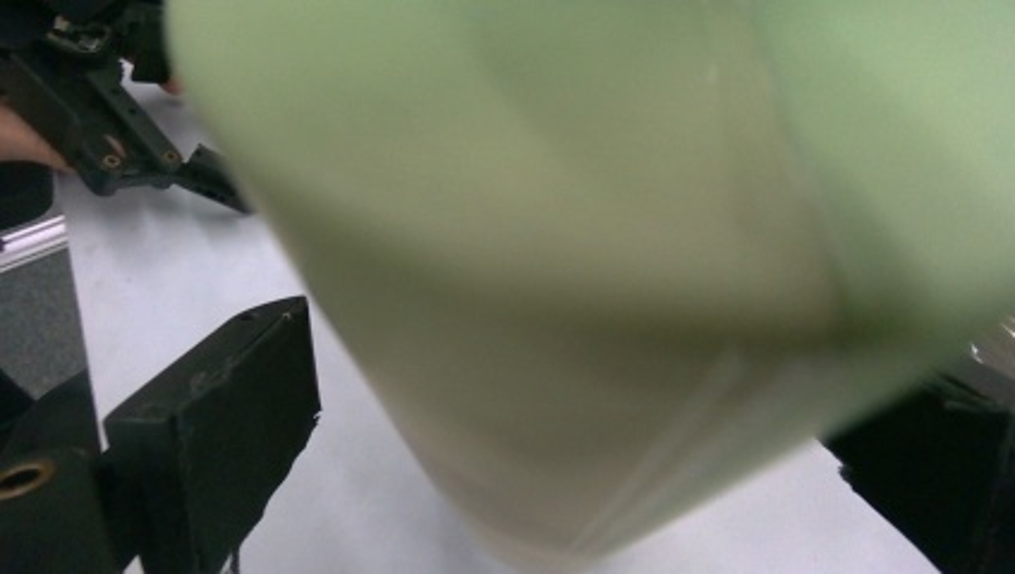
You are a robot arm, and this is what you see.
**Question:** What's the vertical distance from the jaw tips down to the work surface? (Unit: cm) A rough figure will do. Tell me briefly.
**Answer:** The drop is 10 cm.

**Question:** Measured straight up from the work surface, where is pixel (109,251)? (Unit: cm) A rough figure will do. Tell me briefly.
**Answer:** Its height is 0 cm.

